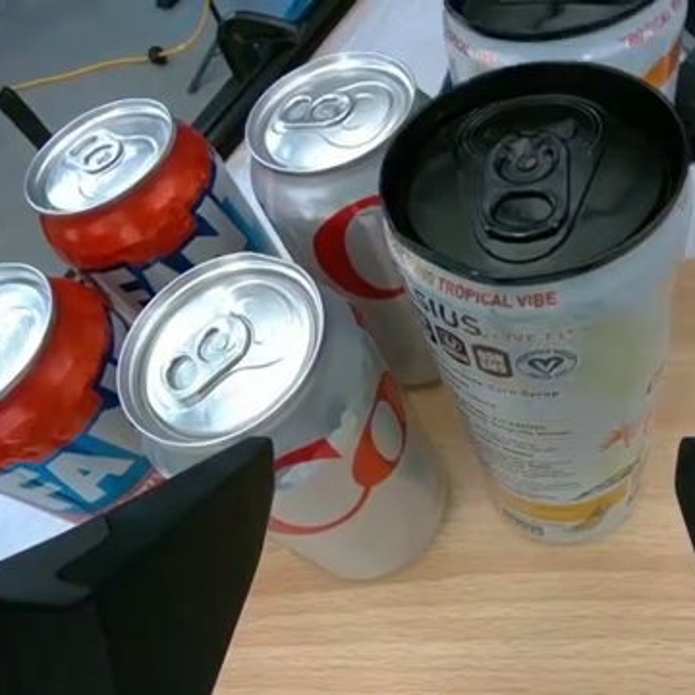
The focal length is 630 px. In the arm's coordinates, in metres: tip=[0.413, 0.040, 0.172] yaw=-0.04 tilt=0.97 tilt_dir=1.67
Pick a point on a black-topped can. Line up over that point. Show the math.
Black-topped can: at (543, 311)
Going straight down, the gripper lands at: (522, 617)
Offset right in the image ≈ 0.015 m
Offset up in the image ≈ 0.018 m
Image right, in the arm's axes = (cos(yaw), sin(yaw)) = (cos(-0.04), sin(-0.04)) = (0.999, -0.040)
Image up, in the arm's axes = (-sin(yaw), cos(yaw)) = (0.040, 0.999)
Move = offset right × image right + offset up × image up = 0.015 × (0.999, -0.040) + 0.018 × (0.040, 0.999) = (0.016, 0.017) m
Goal = tip + move = (0.413, 0.040) + (0.016, 0.017) = (0.429, 0.057) m
Length of the move = √(0.016² + 0.017²) = 0.023 m
Lined up to begin with (within 0.02 m)? 0.023 ≥ 0.02, so no
